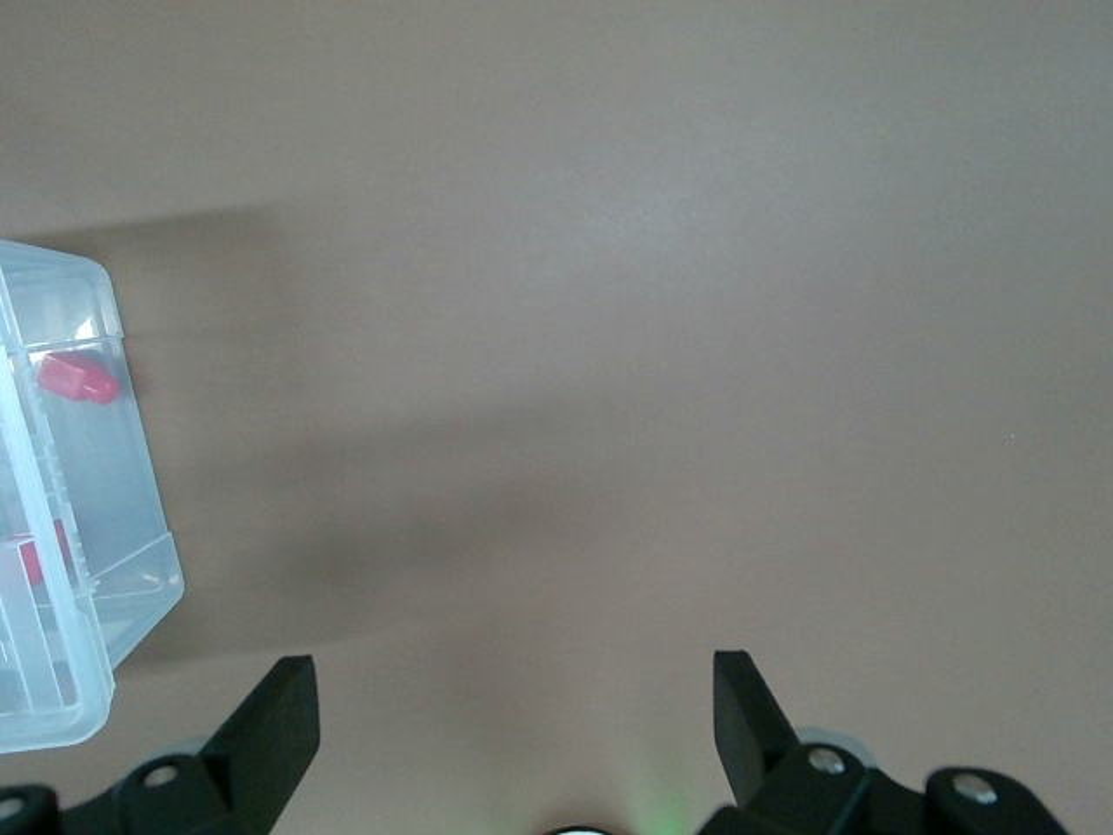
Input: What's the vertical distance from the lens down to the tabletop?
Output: Approx. 61.4 cm.
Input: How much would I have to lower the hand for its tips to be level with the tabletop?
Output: Approx. 46.4 cm.
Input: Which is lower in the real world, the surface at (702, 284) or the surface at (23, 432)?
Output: The surface at (702, 284).
